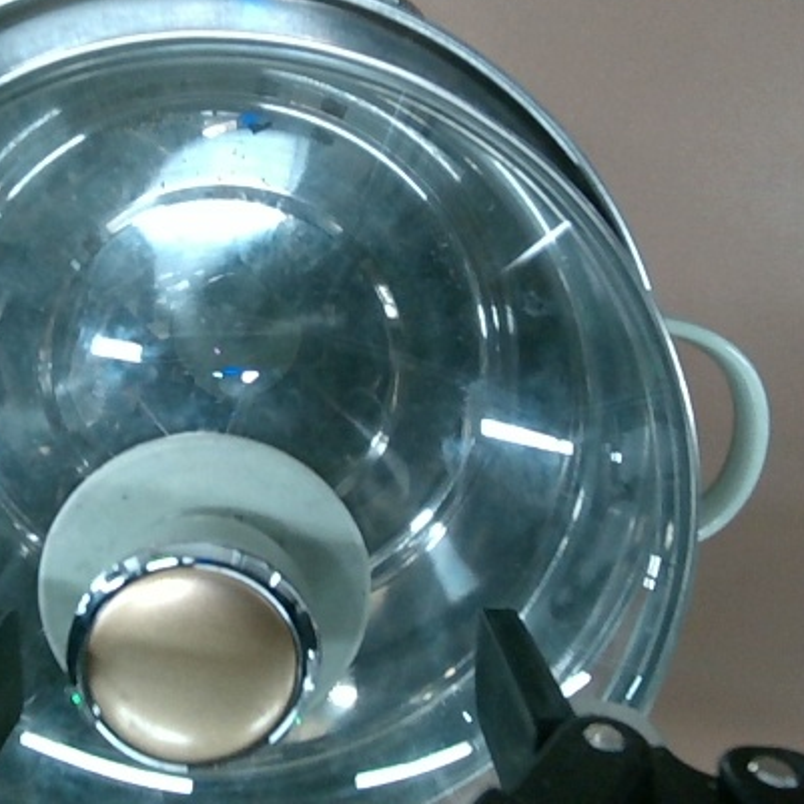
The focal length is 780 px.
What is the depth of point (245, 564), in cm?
13.5
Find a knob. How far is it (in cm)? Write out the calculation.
Pixel: (193, 660)
Edges: (61, 665), (352, 520)
Span in the image = √((352 − 61)² + (665 − 520)²) = 325 px
Real span ≈ 6.1 cm
Distance = focal length × real span ÷ span in the image = 780 × 6.1 ÷ 325 = 14.6 cm
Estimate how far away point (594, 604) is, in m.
0.202
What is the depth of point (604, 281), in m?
0.185
